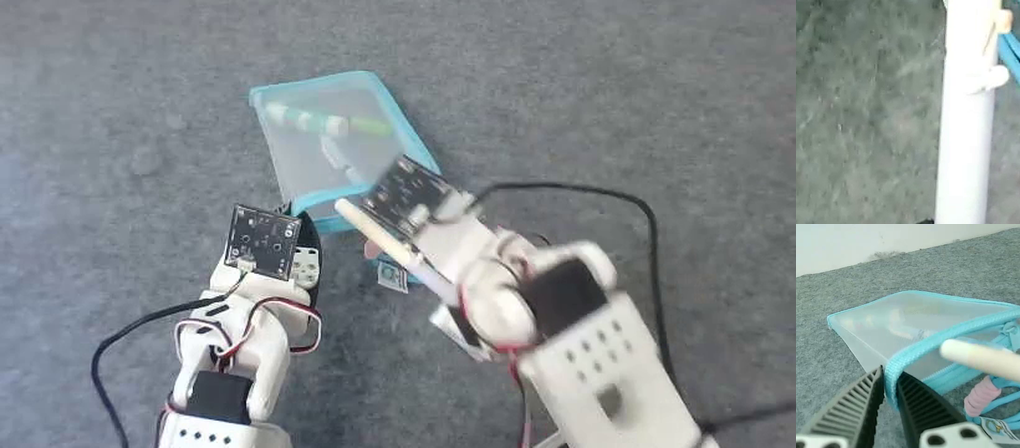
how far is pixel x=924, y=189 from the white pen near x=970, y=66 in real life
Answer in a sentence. In the real scene, the white pen near x=970, y=66 and pixel x=924, y=189 are separated by 4.9 inches, point to point.
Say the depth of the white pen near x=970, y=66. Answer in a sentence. The camera is separated from the white pen near x=970, y=66 by 4.5 inches.
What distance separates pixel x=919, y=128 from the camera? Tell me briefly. From the lens, pixel x=919, y=128 is about 9.0 inches away.
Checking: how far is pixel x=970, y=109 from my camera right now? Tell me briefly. Pixel x=970, y=109 has a depth from the camera of 4.6 inches.
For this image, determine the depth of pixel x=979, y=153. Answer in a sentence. The estimated depth of pixel x=979, y=153 from the camera is 4.6 inches.
